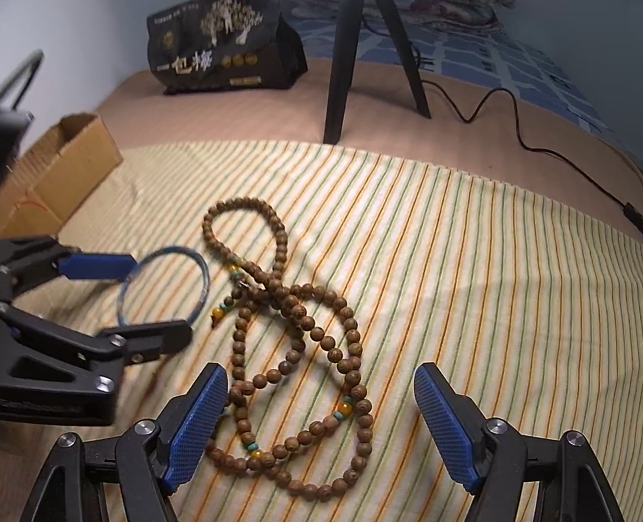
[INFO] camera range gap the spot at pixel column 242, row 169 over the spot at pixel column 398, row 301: 7.5 cm
